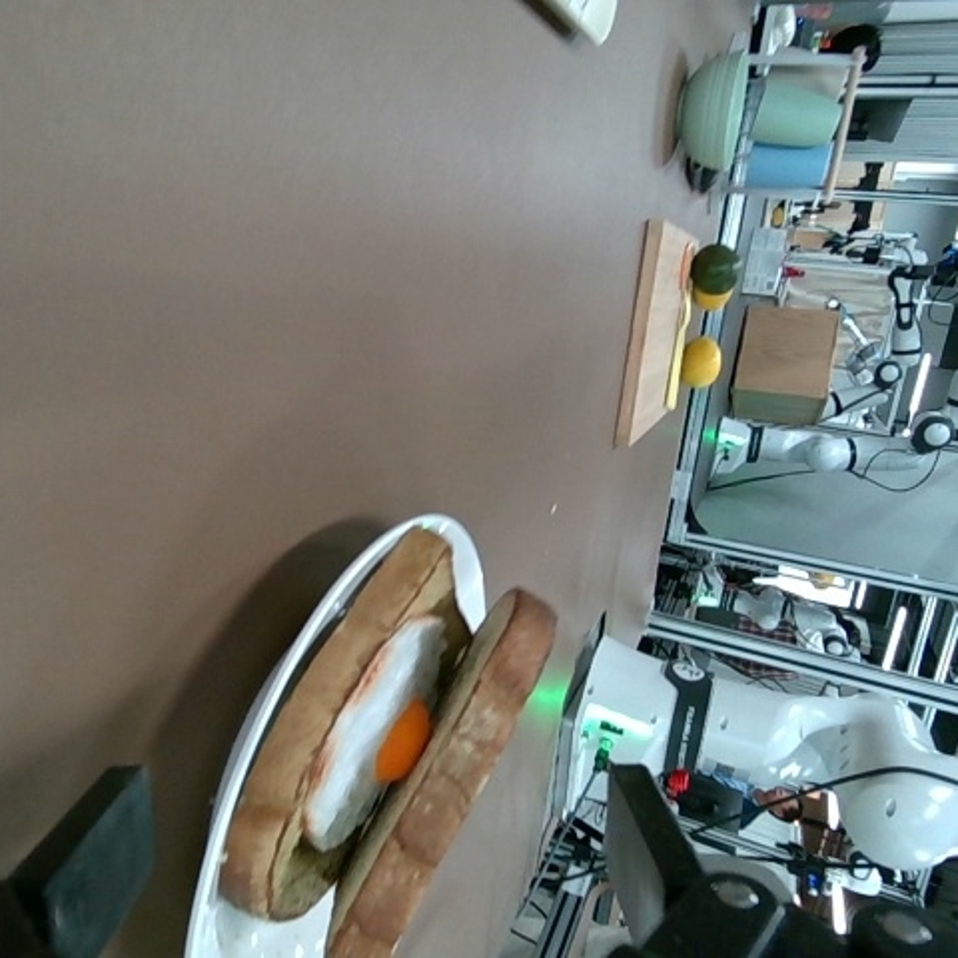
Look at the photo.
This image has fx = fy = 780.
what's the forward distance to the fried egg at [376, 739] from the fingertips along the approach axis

Approx. 10 centimeters

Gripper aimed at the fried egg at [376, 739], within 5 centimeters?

Yes

